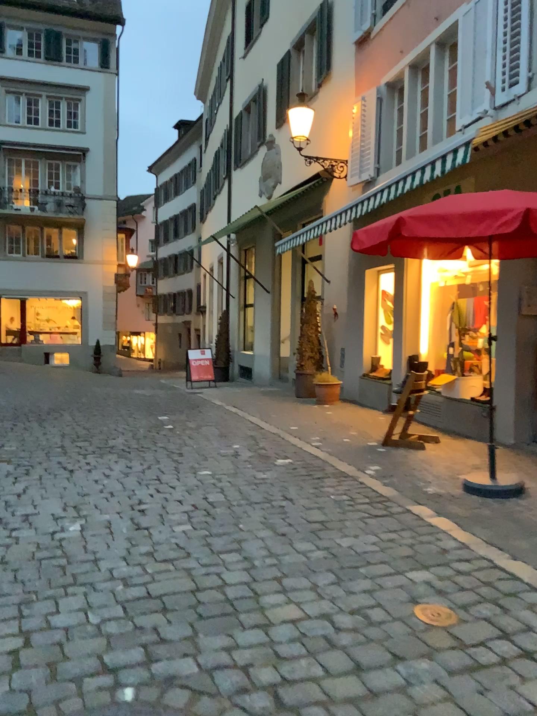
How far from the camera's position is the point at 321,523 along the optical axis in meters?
3.74

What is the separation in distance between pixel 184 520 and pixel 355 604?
140cm

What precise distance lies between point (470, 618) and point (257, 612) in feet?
3.03

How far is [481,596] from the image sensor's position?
9.14 ft

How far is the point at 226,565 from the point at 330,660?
923mm

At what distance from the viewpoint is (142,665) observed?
2113mm

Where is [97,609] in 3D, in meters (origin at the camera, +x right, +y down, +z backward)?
(-0.72, 1.10, -2.50)

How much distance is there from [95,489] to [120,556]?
4.41ft

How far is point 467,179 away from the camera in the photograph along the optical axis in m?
4.25

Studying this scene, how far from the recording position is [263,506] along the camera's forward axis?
4.06 meters

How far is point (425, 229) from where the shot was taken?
12.4 ft

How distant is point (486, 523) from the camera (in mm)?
3732

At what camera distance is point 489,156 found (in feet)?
13.3

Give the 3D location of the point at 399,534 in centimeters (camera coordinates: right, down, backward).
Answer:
(80, 110, -356)

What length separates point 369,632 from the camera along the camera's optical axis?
2422 mm

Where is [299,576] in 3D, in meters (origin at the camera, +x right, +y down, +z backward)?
(0.16, 1.11, -2.92)
